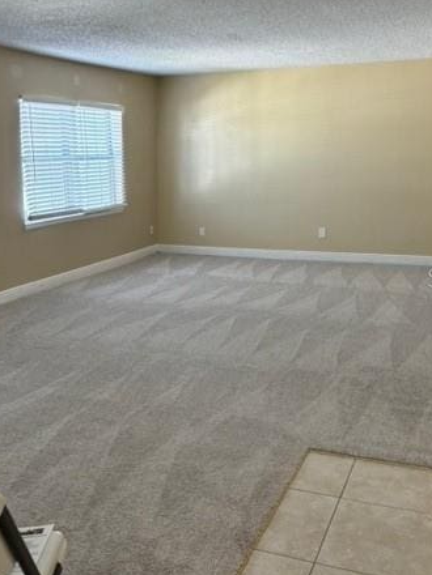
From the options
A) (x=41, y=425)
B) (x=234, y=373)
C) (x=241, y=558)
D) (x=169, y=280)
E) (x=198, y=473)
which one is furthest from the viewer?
(x=169, y=280)

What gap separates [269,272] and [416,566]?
5.04 meters

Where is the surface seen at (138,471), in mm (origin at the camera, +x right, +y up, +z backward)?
(-344, -815, -2785)

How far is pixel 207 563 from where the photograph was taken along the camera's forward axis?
2.16 m

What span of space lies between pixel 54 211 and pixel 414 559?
201 inches

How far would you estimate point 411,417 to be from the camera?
3.24m

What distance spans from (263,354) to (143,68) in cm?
431

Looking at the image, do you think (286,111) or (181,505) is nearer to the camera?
(181,505)

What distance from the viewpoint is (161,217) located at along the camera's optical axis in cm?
844

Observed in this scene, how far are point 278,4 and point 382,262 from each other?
4.07m

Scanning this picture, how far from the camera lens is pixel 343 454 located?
288cm

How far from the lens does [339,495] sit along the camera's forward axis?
2.53 metres

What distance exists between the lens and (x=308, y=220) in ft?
25.1

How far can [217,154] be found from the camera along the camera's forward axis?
796cm

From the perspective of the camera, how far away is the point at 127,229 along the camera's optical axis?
7.76 metres

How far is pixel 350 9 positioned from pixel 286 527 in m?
3.39

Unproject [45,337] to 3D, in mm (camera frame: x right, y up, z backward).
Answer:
(-1283, -378, -4733)

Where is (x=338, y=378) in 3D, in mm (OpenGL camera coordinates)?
(752, -558, -3805)

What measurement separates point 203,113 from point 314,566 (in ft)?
21.9

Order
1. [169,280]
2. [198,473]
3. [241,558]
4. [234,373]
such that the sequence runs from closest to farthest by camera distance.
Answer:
[241,558] → [198,473] → [234,373] → [169,280]

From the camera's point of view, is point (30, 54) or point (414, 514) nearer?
point (414, 514)

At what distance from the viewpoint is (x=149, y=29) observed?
4.76m

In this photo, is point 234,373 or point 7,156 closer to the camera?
point 234,373
